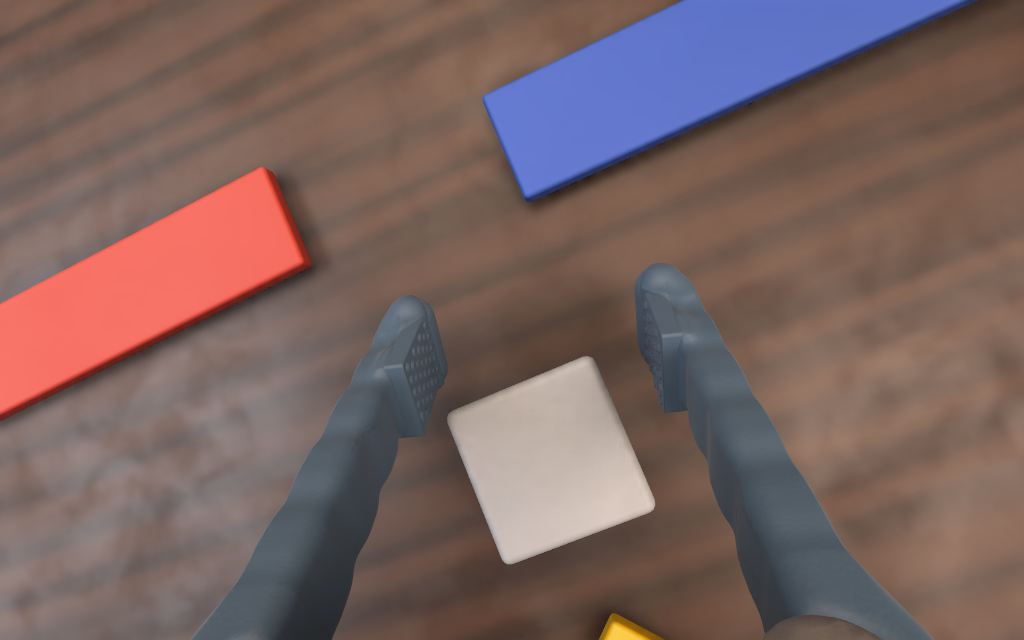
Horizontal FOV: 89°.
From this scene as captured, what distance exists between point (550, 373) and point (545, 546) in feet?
0.169

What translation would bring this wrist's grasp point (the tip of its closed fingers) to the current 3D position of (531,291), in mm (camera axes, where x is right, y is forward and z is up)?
(-1, 31, 13)

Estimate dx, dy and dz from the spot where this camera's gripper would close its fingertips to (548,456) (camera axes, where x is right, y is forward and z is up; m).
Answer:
(0.003, -0.019, -0.039)

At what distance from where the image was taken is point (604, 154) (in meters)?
0.197

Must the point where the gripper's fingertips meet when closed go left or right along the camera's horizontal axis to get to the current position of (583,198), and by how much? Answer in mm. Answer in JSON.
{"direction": "right", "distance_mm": 20}

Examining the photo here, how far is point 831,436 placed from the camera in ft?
0.627

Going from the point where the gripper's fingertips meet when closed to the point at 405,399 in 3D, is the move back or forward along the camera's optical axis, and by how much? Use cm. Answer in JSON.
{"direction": "back", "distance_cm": 2.9}

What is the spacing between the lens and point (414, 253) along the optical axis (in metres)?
0.214

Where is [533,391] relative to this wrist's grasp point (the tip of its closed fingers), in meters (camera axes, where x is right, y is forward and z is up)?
(-0.002, -0.017, -0.019)

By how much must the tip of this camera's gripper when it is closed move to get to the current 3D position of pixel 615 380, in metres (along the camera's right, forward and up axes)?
(0.032, 0.025, -0.021)

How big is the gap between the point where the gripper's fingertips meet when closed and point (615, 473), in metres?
0.053

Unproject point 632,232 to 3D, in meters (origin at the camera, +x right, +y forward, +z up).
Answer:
(0.047, 0.203, 0.034)

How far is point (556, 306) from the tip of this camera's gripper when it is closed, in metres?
0.032

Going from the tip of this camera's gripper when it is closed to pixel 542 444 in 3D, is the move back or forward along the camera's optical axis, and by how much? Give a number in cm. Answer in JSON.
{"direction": "back", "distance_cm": 1.8}

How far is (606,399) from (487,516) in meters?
0.051

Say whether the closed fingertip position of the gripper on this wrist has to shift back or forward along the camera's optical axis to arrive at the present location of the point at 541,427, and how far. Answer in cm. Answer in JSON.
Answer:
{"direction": "back", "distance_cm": 1.8}

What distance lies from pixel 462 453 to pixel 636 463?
52 mm

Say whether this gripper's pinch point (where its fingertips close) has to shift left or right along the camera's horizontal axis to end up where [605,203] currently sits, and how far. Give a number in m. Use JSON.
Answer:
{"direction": "right", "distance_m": 0.028}

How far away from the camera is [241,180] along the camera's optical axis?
0.707 feet

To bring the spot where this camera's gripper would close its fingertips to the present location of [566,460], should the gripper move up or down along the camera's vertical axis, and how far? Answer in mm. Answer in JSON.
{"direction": "down", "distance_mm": 40}
